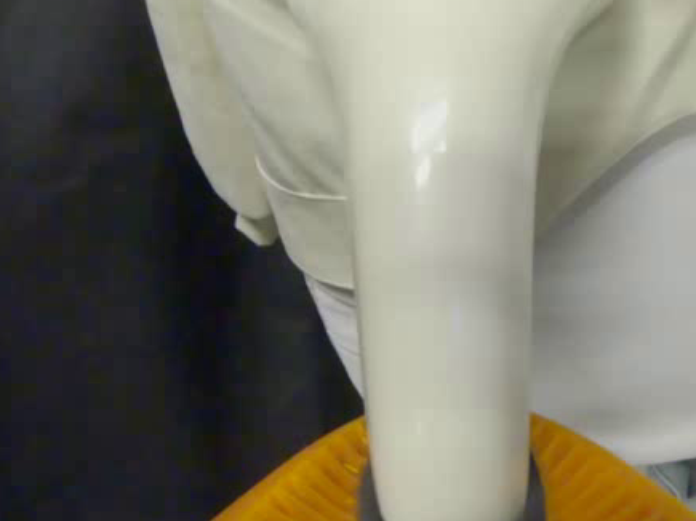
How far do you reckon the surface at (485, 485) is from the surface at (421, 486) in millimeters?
12 millimetres

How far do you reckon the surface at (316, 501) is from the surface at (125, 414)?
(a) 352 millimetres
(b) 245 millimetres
a

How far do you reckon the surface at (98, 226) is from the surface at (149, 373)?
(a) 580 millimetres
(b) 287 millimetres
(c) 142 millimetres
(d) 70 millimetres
c

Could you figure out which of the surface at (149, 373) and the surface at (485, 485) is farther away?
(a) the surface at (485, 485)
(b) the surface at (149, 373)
b

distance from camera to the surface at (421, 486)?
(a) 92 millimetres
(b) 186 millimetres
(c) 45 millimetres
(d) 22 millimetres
a

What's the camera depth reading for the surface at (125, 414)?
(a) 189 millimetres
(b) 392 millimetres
b

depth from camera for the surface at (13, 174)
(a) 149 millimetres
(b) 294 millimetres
b

